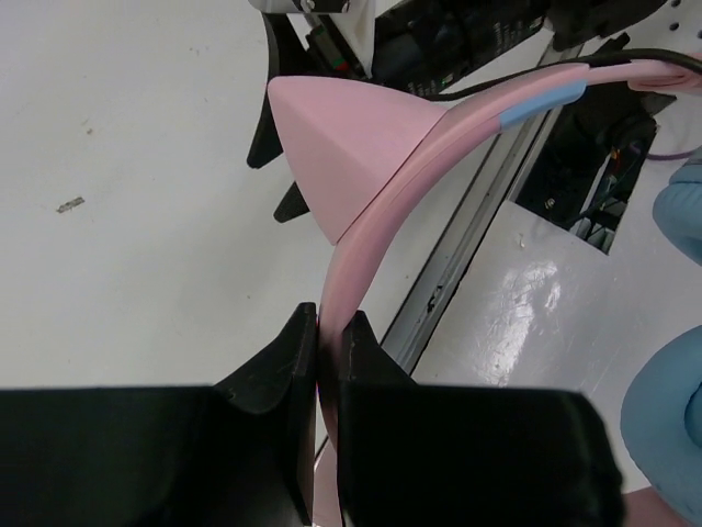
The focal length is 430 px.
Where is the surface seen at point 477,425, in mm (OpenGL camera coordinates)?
(9, -12, -32)

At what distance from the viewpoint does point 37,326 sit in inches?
17.48

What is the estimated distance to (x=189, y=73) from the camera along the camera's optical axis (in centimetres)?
56.0

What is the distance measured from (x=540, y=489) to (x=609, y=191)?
576 mm

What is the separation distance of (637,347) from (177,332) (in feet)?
1.59

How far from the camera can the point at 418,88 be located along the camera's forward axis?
0.25m

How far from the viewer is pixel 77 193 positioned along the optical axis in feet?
1.63

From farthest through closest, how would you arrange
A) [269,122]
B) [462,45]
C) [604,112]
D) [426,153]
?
[604,112] > [269,122] > [462,45] > [426,153]

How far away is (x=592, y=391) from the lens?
0.43 metres

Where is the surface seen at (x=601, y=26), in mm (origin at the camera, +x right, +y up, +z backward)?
(141, 136, -240)

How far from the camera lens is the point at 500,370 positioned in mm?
438

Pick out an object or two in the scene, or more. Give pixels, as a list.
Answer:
- pink band [372,209]

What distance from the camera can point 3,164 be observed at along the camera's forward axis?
509mm

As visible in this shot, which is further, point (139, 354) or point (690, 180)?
point (139, 354)

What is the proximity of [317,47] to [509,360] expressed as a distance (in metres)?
0.35

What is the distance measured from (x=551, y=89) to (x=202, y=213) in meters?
0.45

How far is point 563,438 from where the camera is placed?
31mm

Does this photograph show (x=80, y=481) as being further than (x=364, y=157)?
No
